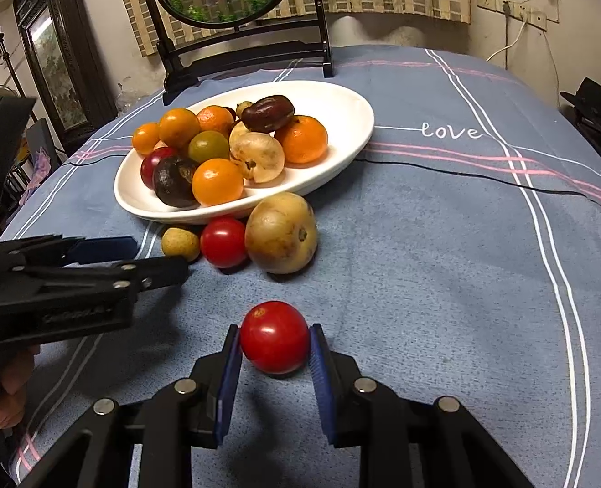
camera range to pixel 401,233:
17.0 cm
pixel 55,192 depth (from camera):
32.2 cm
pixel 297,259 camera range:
15.0 cm
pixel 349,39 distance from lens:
89.9 cm
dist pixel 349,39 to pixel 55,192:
111.6 cm
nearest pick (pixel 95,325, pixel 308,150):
pixel 95,325
